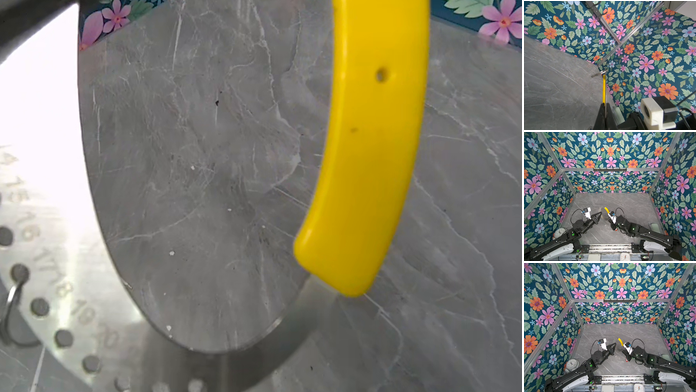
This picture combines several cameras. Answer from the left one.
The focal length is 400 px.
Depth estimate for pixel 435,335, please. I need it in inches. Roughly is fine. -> 13 in
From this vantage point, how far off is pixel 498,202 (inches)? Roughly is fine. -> 16 in
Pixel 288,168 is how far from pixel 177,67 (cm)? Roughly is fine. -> 23 cm
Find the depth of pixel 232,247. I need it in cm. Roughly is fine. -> 38 cm
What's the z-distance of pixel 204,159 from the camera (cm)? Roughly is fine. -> 45 cm
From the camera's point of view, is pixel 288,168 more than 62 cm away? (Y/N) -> N
